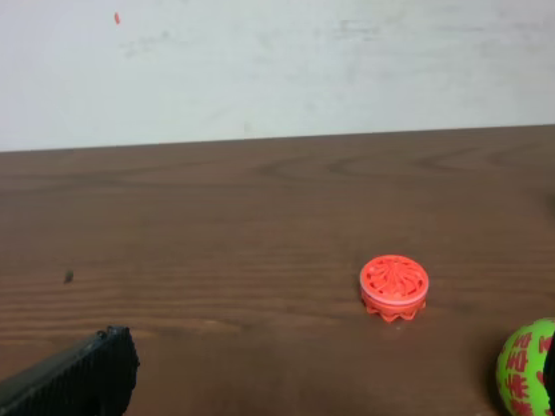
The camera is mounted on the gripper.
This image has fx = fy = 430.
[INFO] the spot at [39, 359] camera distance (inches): 13
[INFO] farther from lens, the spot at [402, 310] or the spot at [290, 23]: spot at [290, 23]
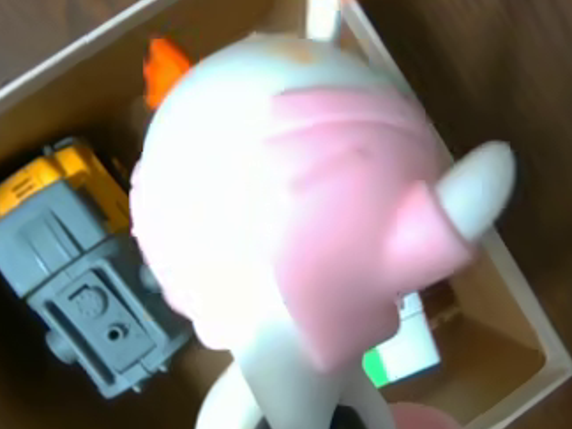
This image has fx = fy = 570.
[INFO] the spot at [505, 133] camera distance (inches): 12
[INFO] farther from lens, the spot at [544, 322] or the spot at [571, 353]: spot at [571, 353]
